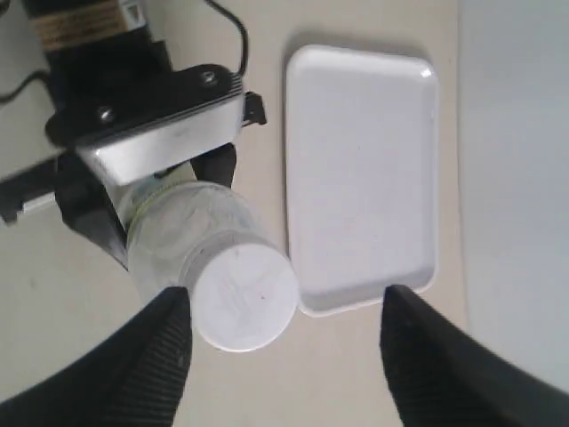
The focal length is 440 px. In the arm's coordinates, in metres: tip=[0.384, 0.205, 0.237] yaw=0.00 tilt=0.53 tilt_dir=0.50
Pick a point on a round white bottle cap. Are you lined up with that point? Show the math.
Round white bottle cap: pixel (244, 293)
Where the gripper would land: (241, 284)
Error right in the picture ≈ 0.002 m
Error up in the picture ≈ -0.003 m
Picture right, in the arm's axes = (cos(yaw), sin(yaw)) = (cos(0.00), sin(0.00)) = (1.000, 0.000)
Picture up, in the arm's axes = (-sin(yaw), cos(yaw)) = (0.000, 1.000)
Move = error right × picture right + error up × picture up = 0.002 × (1.000, 0.000) + (-0.003) × (0.000, 1.000) = (0.002, -0.003) m
Goal = tip + move = (0.384, 0.205) + (0.002, -0.003) = (0.386, 0.202) m
Distance to move = √(0.002² + (-0.003)²) = 0.004 m
Lined up (within 0.02 m)? 0.004 < 0.02, so yes
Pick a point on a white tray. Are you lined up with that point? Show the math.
White tray: pixel (362, 108)
Where the gripper would land: (241, 284)
Error right in the picture ≈ 0.232 m
Error up in the picture ≈ 0.088 m
Picture right, in the arm's axes = (cos(yaw), sin(yaw)) = (cos(0.00), sin(0.00)) = (1.000, 0.000)
Picture up, in the arm's axes = (-sin(yaw), cos(yaw)) = (0.000, 1.000)
Move = error right × picture right + error up × picture up = 0.232 × (1.000, 0.000) + 0.088 × (0.000, 1.000) = (0.232, 0.088) m
Goal = tip + move = (0.384, 0.205) + (0.232, 0.088) = (0.616, 0.293) m
Distance to move = √(0.232² + 0.088²) = 0.248 m
Lined up (within 0.02 m)? 0.248 ≥ 0.02, so no
